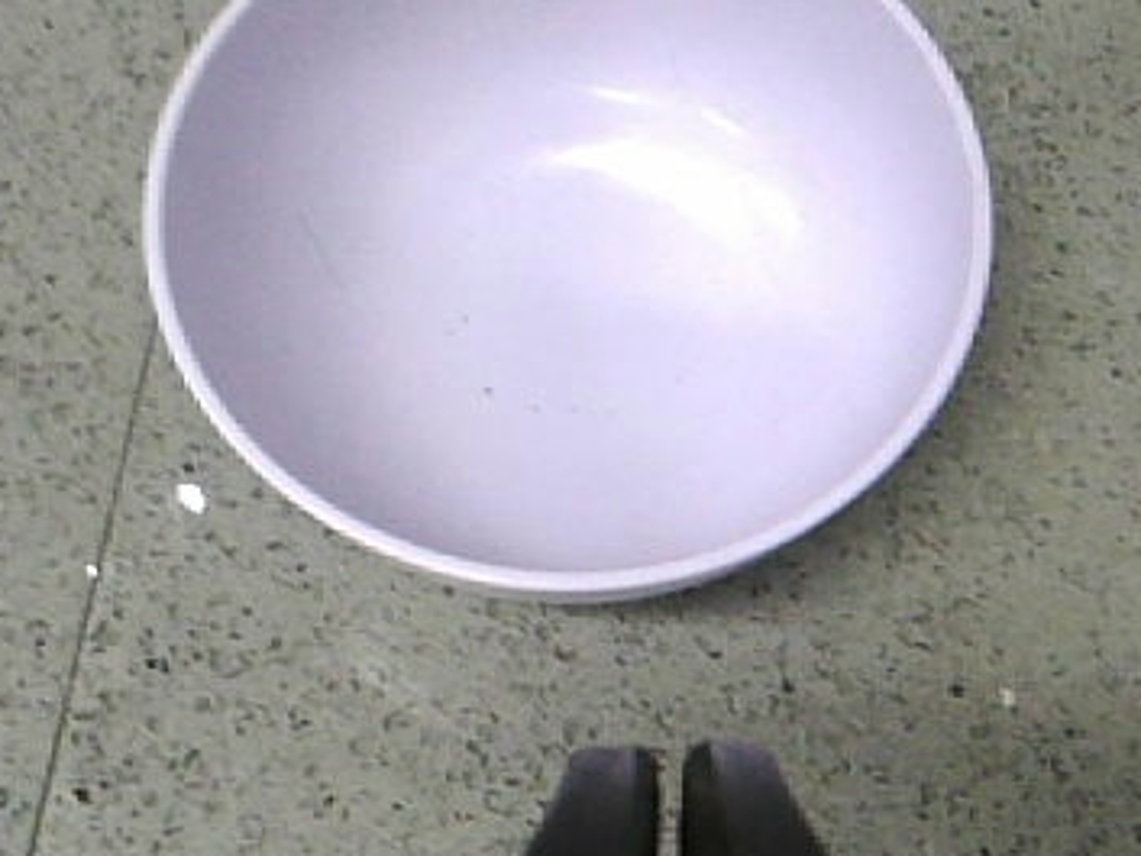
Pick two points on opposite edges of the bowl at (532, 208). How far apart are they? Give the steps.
Physical size ~ 13.2 cm
Edge pixels: (201, 43), (935, 410)
Size in the image = sqrt((935 - 201)**2 + (410 - 43)**2) = 821 px
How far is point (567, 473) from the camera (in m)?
0.283
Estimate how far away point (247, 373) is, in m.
0.253
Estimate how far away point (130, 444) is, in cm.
29.4
